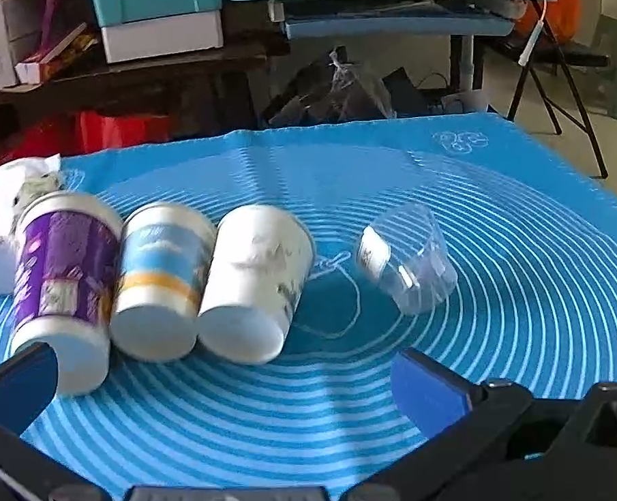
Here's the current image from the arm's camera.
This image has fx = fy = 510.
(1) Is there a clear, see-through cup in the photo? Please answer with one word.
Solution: Yes
(2) How far off is the blue mat at pixel x=534, y=260 from the spot at pixel x=183, y=386 in cm? Tell me briefly.
Solution: Roughly 27.3 cm in a straight line.
(3) Give the depth of the blue mat at pixel x=534, y=260 relative to the camera. Report lengths in cm. Tell me briefly.
Solution: Around 37.0 cm.
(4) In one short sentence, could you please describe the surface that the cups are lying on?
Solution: The cups are lying on a blue cloth patterned with thin white curved lines.
(5) What depth would a depth sensor at the camera report for the spot at pixel x=133, y=384 in cm? Tell me briefly.
Solution: Somewhere near 27.5 cm.
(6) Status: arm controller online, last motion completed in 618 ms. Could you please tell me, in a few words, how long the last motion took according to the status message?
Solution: 618 ms
(7) Estimate the camera's range to the spot at pixel x=371, y=202. Report lengths in cm. Tell me briefly.
Solution: Looks like 45.9 cm.
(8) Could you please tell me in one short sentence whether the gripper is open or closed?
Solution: The gripper is open.
